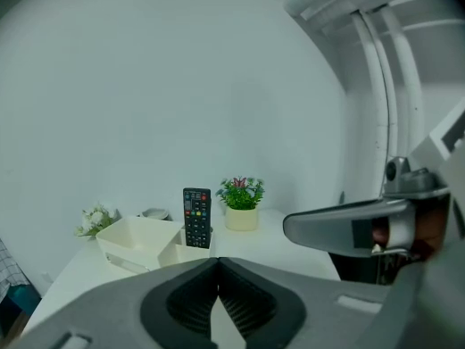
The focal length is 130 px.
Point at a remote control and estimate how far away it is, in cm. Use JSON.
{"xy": [195, 198], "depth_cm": 23.3}
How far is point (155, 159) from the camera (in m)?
0.45
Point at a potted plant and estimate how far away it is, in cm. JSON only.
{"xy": [241, 194], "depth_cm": 44.9}
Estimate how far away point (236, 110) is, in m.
0.48
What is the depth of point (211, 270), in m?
0.09
